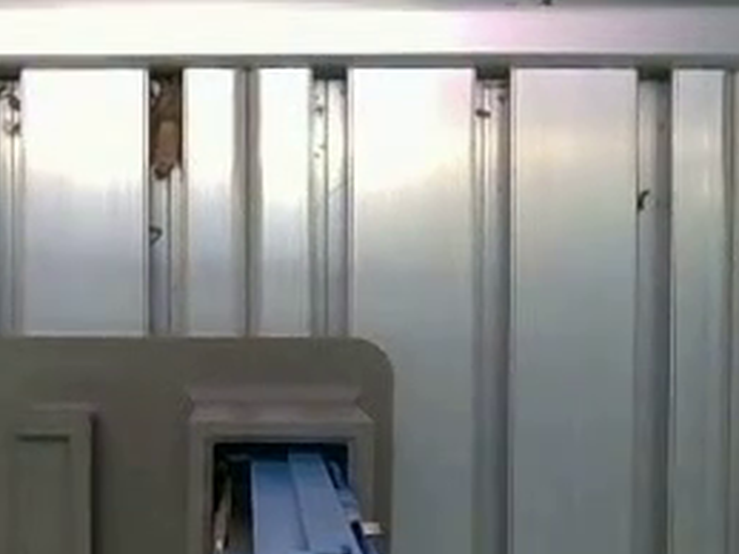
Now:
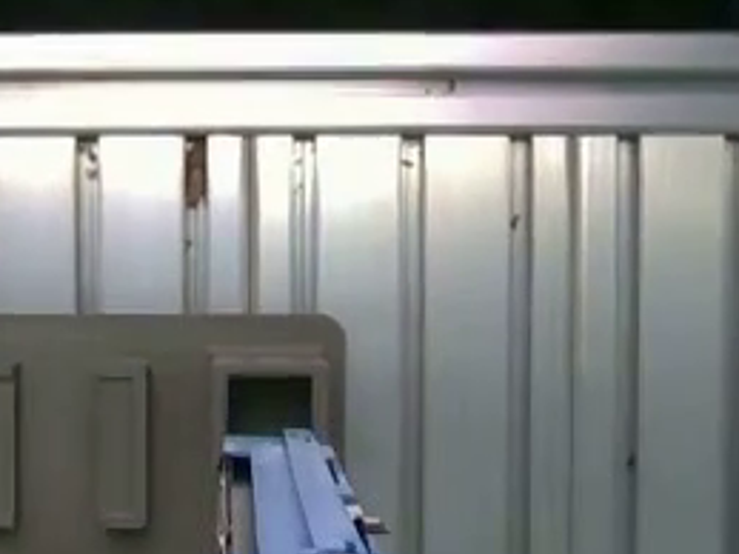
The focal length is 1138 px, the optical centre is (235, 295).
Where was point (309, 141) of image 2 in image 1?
[337, 79]
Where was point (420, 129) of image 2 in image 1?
[504, 61]
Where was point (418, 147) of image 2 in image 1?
[499, 88]
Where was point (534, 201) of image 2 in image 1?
[674, 168]
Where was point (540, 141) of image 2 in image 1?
[683, 78]
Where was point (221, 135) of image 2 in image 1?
[204, 69]
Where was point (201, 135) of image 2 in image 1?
[174, 69]
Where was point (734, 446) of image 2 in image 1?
out of view
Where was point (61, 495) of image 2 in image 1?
out of view
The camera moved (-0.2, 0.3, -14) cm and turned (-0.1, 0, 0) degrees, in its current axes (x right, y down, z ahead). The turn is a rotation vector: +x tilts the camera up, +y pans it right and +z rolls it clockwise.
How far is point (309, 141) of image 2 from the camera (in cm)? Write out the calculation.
Same point in image 1: (337, 79)
Lens distortion: small
Corrected for the turn = (337, 79) rotated by (0.1, 0, 0) degrees = (337, 77)
Disparity in y = 77 - 141 = -64 px
Pixels from centre = 77 - 295 = -218 px
Depth = (focal length × move down - pixels from centre × move ahead) / disparity = (1138 × 0.3 - (-218) × (-14)) / (-64) = (341.4 - 3052) / (-64) = -2710.6 / (-64) = 42.4 cm
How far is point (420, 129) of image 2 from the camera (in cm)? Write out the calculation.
Same point in image 1: (504, 61)
Lens distortion: small
Corrected for the turn = (504, 61) rotated by (0.1, 0, 0) degrees = (504, 59)
Disparity in x = 504 - 420 = 84 px
Pixels from centre = 504 - 235 = 269 px
Depth = (focal length × move right - pixels from centre × move ahead) / disparity = (1138 × (-0.2) - 269 × (-14)) / 84 = (-227.6 - (-3766)) / 84 = 3538.4 / 84 = 42.1 cm
